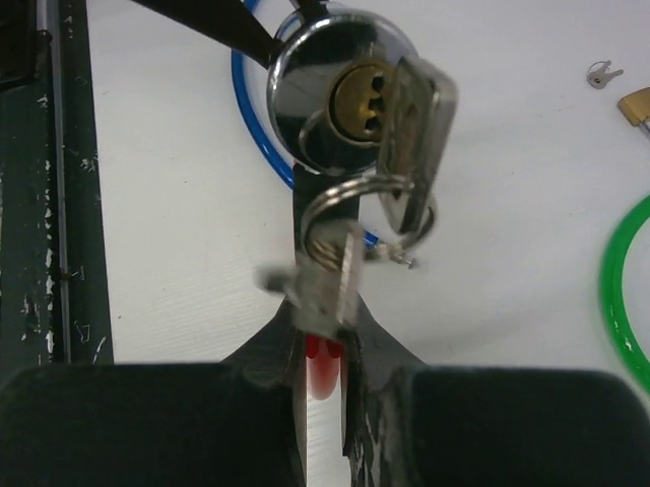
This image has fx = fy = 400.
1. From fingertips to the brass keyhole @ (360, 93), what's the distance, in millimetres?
Estimated at 78 millimetres.
